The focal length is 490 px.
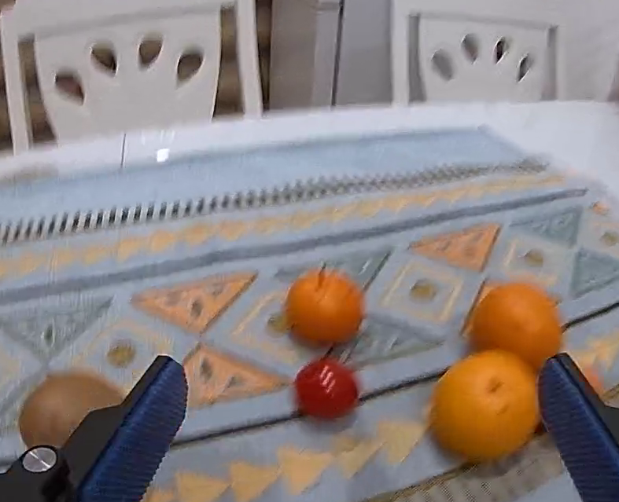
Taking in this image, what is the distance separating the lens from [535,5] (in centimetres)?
69.8

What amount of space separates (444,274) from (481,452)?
152 mm

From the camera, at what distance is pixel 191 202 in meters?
0.40

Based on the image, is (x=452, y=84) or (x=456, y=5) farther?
(x=452, y=84)

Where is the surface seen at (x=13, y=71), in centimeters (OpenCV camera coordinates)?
(-41.2, -23.7, 54.5)

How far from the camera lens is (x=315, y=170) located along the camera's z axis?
17.86 inches

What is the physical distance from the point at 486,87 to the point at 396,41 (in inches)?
7.47

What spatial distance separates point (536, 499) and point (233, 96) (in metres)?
1.76

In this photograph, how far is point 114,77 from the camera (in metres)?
0.61

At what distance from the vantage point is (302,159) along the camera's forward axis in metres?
0.47

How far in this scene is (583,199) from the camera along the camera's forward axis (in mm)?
419

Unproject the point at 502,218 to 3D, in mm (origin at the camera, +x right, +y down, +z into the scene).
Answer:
(163, -27, 389)

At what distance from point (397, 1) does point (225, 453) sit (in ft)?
2.09

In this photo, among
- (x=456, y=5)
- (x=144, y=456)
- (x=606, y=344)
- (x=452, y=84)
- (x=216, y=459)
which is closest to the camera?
(x=144, y=456)

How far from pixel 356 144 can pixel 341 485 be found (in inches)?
14.63

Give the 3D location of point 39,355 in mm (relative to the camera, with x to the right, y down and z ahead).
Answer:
(-169, 66, 265)

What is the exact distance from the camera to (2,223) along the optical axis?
365mm

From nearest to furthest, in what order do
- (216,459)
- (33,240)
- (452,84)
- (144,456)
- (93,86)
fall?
(144,456) < (216,459) < (33,240) < (93,86) < (452,84)

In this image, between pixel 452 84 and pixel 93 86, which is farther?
pixel 452 84

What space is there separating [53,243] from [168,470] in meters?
0.21

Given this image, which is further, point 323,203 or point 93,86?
point 93,86

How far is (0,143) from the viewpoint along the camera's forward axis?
1508 mm

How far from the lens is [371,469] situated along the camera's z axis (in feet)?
0.74
